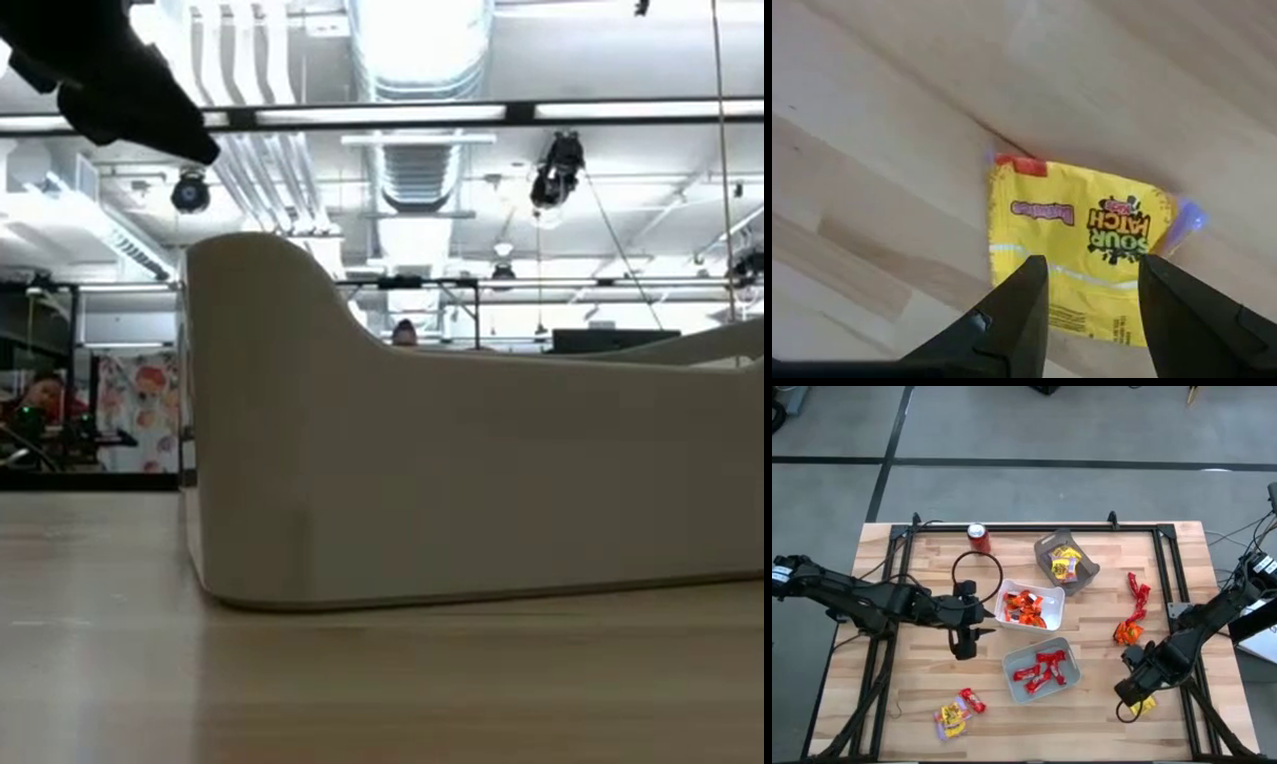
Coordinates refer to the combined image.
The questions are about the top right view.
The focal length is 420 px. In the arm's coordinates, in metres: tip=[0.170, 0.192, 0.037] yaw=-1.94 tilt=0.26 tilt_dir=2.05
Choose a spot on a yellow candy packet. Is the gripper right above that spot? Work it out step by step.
Yellow candy packet: at (1079, 235)
Going straight down, the gripper lands at: (1113, 218)
Gap right in the image ≈ -0.011 m
Gap up in the image ≈ -0.007 m
Image right, in the arm's axes = (cos(yaw), sin(yaw)) = (cos(-1.94), sin(-1.94)) = (-0.361, -0.933)
Image up, in the arm's axes = (-sin(yaw), cos(yaw)) = (0.933, -0.361)
Move = gap right × image right + gap up × image up = -0.011 × (-0.361, -0.933) + (-0.007) × (0.933, -0.361) = (-0.003, 0.013) m
Goal = tip + move = (0.170, 0.192) + (-0.003, 0.013) = (0.167, 0.205) m
Distance to move = √((-0.003)² + 0.013²) = 0.013 m
Lined up (within 0.02 m)? 0.013 < 0.02, so yes
